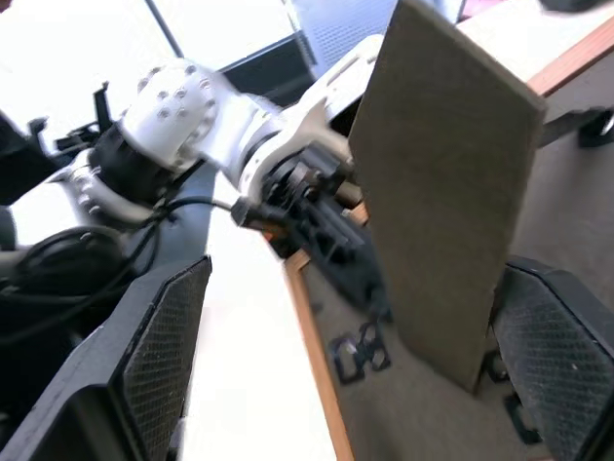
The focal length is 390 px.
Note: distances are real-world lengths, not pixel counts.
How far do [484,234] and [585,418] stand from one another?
0.040 meters

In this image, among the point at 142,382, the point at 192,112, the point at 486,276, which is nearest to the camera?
the point at 142,382

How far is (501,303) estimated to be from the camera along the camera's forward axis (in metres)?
0.090

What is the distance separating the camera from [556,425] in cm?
7.0

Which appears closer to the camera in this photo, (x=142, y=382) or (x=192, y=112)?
(x=142, y=382)

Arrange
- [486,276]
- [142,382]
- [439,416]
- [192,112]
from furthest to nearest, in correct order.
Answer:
[192,112] → [439,416] → [486,276] → [142,382]

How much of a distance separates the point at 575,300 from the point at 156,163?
247mm

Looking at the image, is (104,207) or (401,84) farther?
(104,207)

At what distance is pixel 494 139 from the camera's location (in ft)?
0.251

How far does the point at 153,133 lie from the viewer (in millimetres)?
241

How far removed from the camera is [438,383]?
0.507ft

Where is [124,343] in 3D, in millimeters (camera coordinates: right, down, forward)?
(-30, 18, 62)

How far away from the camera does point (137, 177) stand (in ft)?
0.858

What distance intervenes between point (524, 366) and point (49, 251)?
0.283m

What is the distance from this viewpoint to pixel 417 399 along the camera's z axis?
6.15 inches

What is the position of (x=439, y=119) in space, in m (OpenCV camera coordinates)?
(0.028, -0.024, 0.082)

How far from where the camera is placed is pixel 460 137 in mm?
81

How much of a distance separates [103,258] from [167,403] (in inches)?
9.55

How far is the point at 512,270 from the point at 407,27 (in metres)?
0.056

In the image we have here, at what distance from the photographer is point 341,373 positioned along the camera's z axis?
0.611 feet

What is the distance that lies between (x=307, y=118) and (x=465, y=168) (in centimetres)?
13.7

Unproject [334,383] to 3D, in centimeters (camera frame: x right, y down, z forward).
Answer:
(1.3, 7.4, 18.6)
